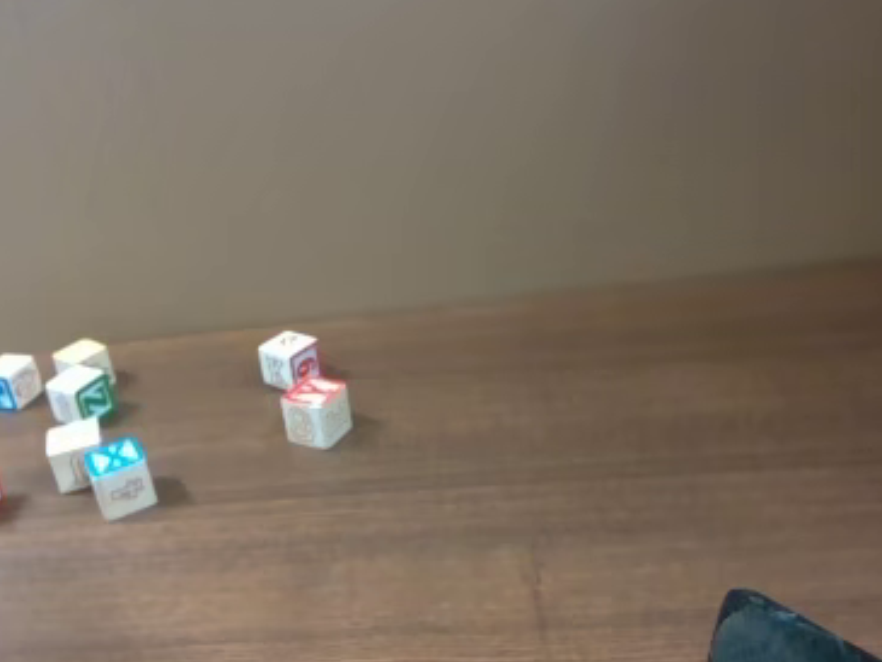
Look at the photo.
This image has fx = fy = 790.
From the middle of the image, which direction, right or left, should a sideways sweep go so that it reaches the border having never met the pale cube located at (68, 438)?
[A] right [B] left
[A]
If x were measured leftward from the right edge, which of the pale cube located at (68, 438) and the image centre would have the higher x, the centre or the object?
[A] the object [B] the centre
[A]
